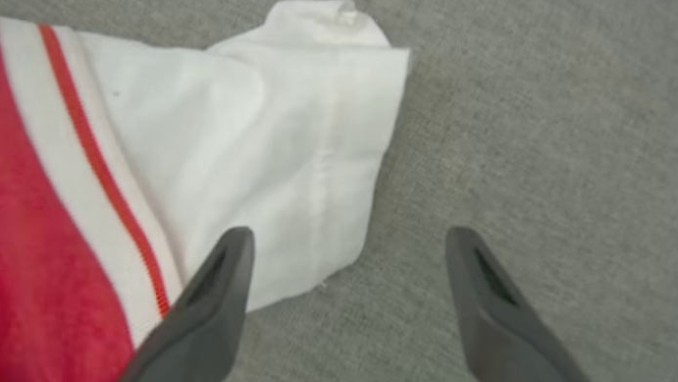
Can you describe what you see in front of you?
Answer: A red and white piece of fabric with a red stripe lies on a grey textured surface, with my two dark gripper fingers open at the bottom of the view.
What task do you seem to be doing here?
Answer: Handling or folding a garment
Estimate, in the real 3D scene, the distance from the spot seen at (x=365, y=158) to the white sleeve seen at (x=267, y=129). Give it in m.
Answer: 0.027
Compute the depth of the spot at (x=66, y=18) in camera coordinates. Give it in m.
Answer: 0.147
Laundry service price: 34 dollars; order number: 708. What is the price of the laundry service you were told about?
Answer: 34 dollars
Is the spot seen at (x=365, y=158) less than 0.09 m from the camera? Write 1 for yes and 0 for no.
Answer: 0
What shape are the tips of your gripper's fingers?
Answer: They are narrow with rounded ends.
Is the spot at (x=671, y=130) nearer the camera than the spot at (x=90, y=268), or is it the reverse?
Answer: spot at (x=90, y=268)
